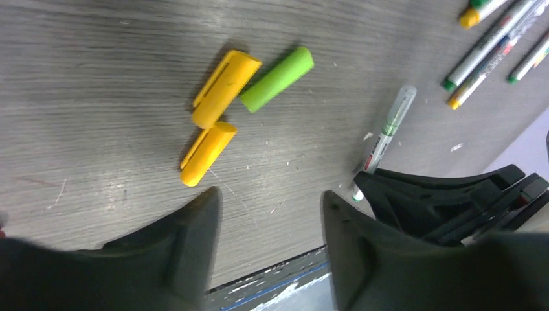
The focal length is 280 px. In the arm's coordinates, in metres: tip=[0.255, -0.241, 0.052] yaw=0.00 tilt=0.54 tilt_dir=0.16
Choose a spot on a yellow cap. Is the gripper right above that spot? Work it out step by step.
Yellow cap: at (216, 136)
Spot straight below the gripper: (238, 148)
Error right in the image ≈ -0.015 m
Error up in the image ≈ 0.023 m
Image right, in the arm's axes = (cos(yaw), sin(yaw)) = (cos(0.00), sin(0.00)) = (1.000, 0.000)
Image up, in the arm's axes = (-sin(yaw), cos(yaw)) = (0.000, 1.000)
Move = error right × image right + error up × image up = -0.015 × (1.000, 0.000) + 0.023 × (0.000, 1.000) = (-0.015, 0.023) m
Target = tip + move = (0.255, -0.241) + (-0.015, 0.023) = (0.240, -0.218) m
Distance to move = √((-0.015)² + 0.023²) = 0.027 m
Lined up (within 0.02 m)? 0.027 ≥ 0.02, so no
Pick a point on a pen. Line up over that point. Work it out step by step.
Pen: at (406, 93)
Spot straight below the gripper: (238, 148)
Error right in the image ≈ 0.148 m
Error up in the image ≈ -0.006 m (measured parallel to the ground, though from here the point appears above the landing spot)
Image right, in the arm's axes = (cos(yaw), sin(yaw)) = (cos(0.00), sin(0.00)) = (1.000, 0.000)
Image up, in the arm's axes = (-sin(yaw), cos(yaw)) = (0.000, 1.000)
Move = error right × image right + error up × image up = 0.148 × (1.000, 0.000) + (-0.006) × (0.000, 1.000) = (0.148, -0.006) m
Target = tip + move = (0.255, -0.241) + (0.148, -0.006) = (0.403, -0.247) m
Distance to move = √(0.148² + (-0.006)²) = 0.148 m
Already lined up (within 0.02 m)? 0.148 ≥ 0.02, so no
